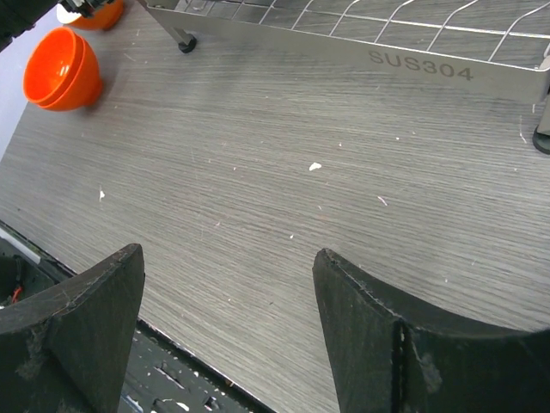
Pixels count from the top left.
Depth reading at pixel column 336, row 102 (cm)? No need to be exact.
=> Around 33 centimeters.
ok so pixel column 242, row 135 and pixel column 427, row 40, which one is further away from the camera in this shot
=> Pixel column 242, row 135.
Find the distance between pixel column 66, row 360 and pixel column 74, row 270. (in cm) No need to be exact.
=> Around 41 centimeters, point to point.
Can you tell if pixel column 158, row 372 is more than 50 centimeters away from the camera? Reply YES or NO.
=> NO
